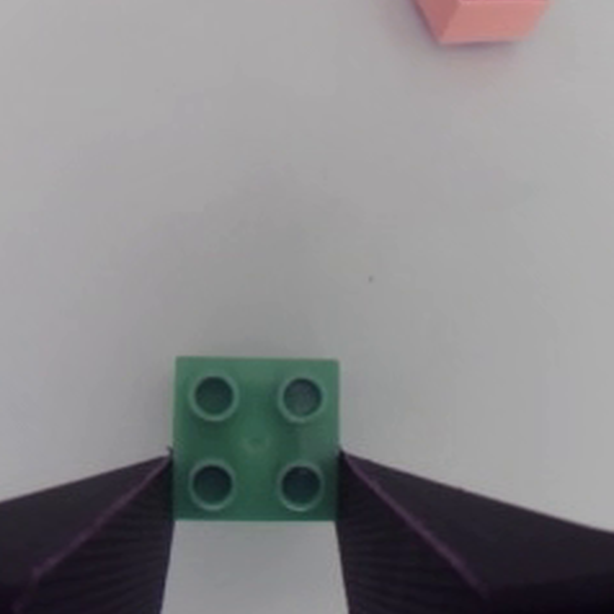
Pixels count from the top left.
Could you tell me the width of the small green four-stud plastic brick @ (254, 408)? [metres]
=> 0.030 m
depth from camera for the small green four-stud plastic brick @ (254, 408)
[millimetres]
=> 107 mm
